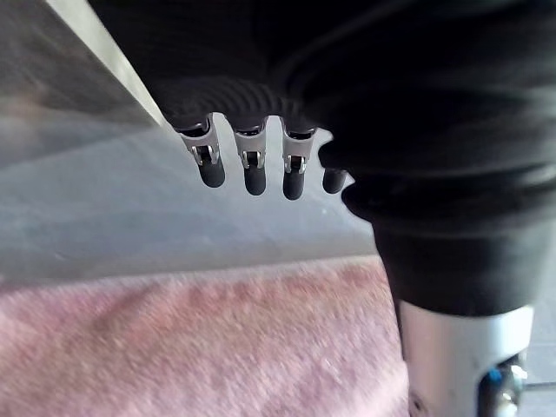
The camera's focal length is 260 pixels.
The estimated depth of pixel (439, 394) from the camera is 2.6 in.
Looking through the camera, pixel (103, 257) is about 6.7 in away.
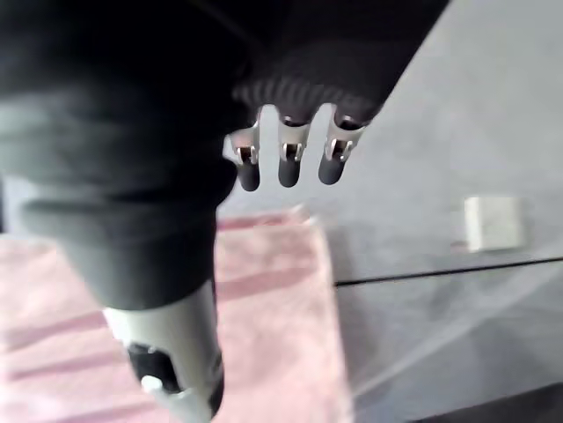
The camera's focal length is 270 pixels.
The estimated depth of the small wall plate seen at (493, 223) from the camera is 17.9 in.
Looking through the camera, pixel (358, 220) is about 16.1 in away.
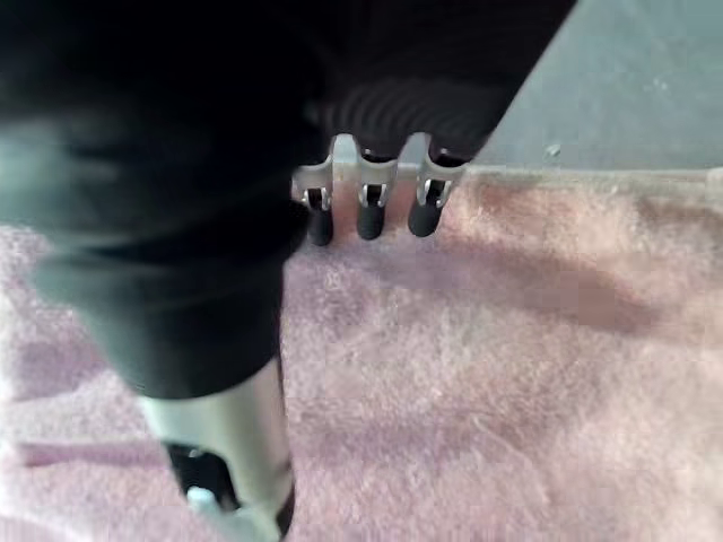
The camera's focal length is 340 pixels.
The estimated depth of the pink cloth seen at (508, 374) from the camera is 7.3 in.
Looking through the camera, pixel (403, 309) is about 7.4 in away.
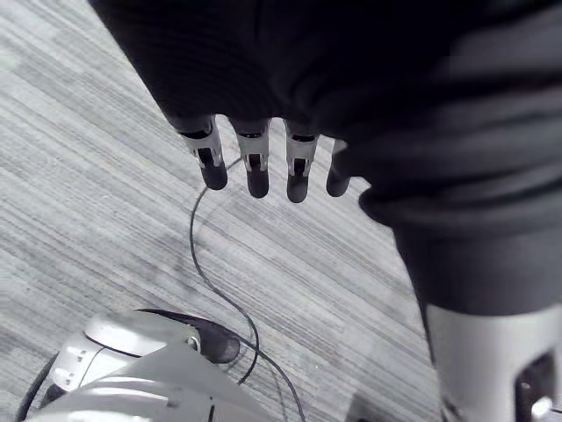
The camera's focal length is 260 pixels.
The estimated depth of the grey plank floor seen at (89, 177) from the camera is 20.8 in.
Looking through the camera, pixel (272, 212) is about 25.2 in away.
